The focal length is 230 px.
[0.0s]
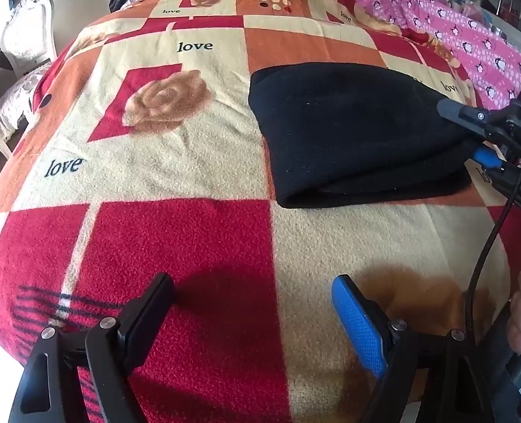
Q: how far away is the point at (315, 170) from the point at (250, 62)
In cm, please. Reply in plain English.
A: That's roughly 23.0 cm.
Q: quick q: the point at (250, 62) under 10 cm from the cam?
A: No.
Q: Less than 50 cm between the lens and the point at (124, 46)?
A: Yes.
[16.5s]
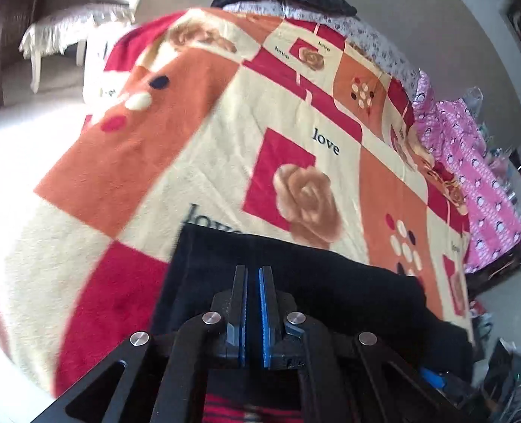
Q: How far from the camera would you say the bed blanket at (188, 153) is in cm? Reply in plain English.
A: Around 23.0 cm.
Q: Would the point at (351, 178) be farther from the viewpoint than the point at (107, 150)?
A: Yes.
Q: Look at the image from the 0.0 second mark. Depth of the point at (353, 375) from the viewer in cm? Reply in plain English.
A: Depth: 8.9 cm.
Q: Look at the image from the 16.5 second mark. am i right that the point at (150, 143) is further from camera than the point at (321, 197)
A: No.
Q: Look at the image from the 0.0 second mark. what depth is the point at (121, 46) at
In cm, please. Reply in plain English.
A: I'd estimate 26.8 cm.
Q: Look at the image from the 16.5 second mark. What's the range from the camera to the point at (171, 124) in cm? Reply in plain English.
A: 24.1 cm or so.
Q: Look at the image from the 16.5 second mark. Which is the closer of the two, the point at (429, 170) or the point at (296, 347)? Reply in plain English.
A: The point at (296, 347), it seems.
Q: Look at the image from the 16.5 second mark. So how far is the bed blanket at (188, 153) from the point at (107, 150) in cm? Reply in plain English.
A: 8.6 cm or so.
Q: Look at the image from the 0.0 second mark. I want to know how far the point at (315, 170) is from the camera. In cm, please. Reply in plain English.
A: I'd estimate 13.3 cm.
